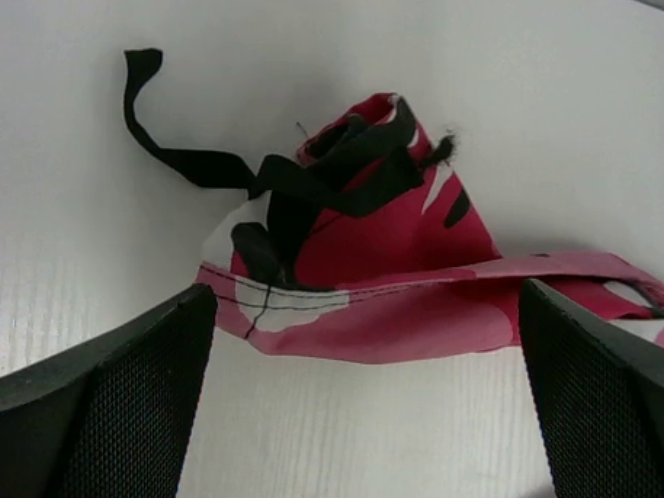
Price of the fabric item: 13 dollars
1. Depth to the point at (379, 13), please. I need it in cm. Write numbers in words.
Twenty-five centimetres
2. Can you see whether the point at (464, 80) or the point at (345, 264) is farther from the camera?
The point at (464, 80)
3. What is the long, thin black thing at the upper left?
A black fabric strap or tie
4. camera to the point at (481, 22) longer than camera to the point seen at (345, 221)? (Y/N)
Y
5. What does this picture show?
A crumpled piece of red, pink, black and white patterned fabric with a black strap lies on a pale surface, with dark gripper fingers at the lower edges.
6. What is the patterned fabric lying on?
The fabric is lying on a pale, whitish surface.
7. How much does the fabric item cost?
The fabric item costs 13 dollars.
